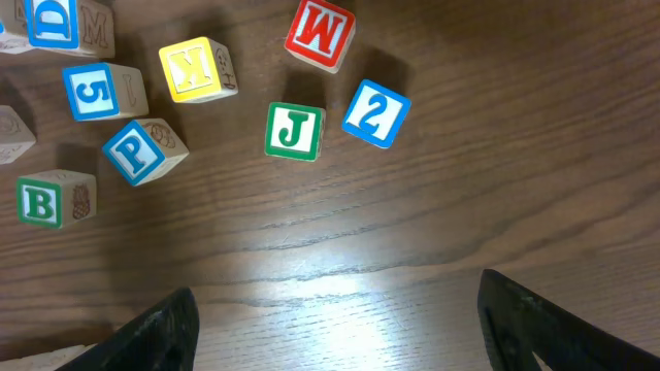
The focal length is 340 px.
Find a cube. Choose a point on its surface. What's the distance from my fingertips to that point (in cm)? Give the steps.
Where the fingertips would meet: at (326, 306), depth ~ 9.5 cm
Cube: at (198, 67), depth ~ 18.6 cm
Ahead = object depth - fingertip depth = 18.6 - 9.5 = 9.1 cm
Right of the fingertips ~ -7.1 cm
Down from the fingertips ~ -10.0 cm
Total distance = sqrt(ahead**2 + right**2 + down**2) = sqrt(9.1**2 + (-7.1)**2 + (-10.0)**2) = 15.3 cm
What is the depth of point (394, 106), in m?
0.181
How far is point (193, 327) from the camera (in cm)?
9.2
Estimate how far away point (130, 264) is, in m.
0.249
